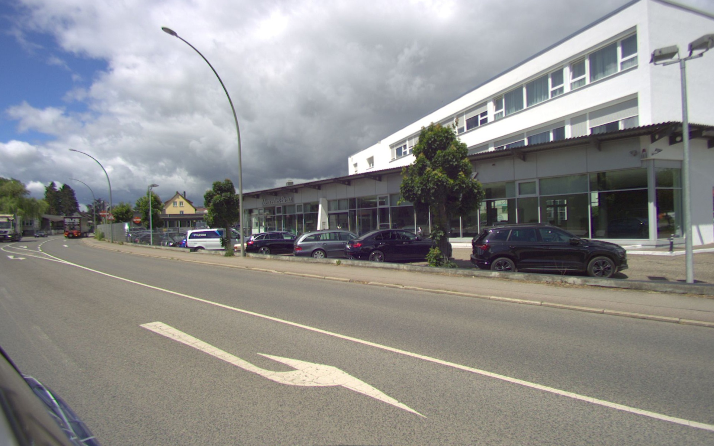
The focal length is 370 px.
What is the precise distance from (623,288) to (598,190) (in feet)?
39.4

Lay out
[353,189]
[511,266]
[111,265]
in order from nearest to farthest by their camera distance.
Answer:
1. [511,266]
2. [111,265]
3. [353,189]

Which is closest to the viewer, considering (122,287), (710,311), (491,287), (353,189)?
(710,311)

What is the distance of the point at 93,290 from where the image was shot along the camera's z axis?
904cm

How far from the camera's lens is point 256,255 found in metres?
17.6

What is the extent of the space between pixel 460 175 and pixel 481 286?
4.39 metres

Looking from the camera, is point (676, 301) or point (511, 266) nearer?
point (676, 301)

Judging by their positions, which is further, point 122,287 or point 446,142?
point 446,142

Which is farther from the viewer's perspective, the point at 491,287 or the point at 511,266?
the point at 511,266

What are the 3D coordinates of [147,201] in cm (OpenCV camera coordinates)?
(-1993, -192, 3614)

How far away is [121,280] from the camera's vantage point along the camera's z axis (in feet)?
36.4

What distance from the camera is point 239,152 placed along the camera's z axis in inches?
723

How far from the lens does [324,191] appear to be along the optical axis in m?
32.6

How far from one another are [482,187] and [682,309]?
6930mm

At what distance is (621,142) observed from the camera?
56.2 feet

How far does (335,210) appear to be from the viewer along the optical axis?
32274mm

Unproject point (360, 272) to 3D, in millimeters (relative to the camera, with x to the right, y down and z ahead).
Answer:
(295, 1577, 11857)

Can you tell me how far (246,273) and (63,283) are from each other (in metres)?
5.03

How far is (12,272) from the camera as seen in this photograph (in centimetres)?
1344

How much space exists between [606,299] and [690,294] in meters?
1.78

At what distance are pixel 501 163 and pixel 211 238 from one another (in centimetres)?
1949

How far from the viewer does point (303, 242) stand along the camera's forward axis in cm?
1710

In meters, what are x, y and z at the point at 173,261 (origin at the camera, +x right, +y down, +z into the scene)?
(-8.55, 1.89, 17.88)
